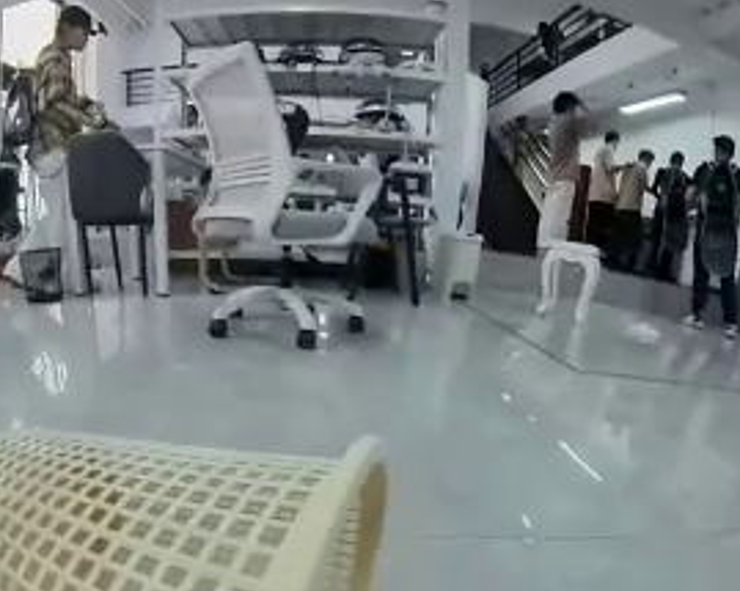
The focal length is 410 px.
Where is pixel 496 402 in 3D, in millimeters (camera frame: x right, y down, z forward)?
(314, 249, 993)

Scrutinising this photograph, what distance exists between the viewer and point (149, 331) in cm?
133.1

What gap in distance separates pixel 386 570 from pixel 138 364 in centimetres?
87.6

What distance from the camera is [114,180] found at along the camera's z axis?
1782mm

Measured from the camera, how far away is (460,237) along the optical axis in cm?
266.8

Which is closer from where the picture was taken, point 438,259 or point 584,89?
point 438,259

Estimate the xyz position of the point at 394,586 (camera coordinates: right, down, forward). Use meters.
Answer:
(0.041, 0.314, 0.386)

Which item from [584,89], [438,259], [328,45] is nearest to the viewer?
[438,259]

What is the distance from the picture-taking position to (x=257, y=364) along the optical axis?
107.7 cm

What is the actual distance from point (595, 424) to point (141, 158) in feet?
6.76

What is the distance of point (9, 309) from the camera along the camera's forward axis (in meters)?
1.59

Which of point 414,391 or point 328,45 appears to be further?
point 328,45

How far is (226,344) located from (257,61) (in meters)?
0.81

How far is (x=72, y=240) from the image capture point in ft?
6.33

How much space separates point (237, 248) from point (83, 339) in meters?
1.68

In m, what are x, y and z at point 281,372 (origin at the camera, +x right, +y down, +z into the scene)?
(-0.222, 0.193, 1.029)

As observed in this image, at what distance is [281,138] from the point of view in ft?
3.71

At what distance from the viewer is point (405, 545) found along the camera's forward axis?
0.46 metres

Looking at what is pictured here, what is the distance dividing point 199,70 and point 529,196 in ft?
22.07

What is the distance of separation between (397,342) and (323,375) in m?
0.46

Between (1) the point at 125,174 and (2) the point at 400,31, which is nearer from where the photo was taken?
(1) the point at 125,174

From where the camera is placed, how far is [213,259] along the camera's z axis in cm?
290.7

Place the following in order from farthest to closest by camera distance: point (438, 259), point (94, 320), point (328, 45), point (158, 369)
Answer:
point (328, 45) → point (438, 259) → point (94, 320) → point (158, 369)
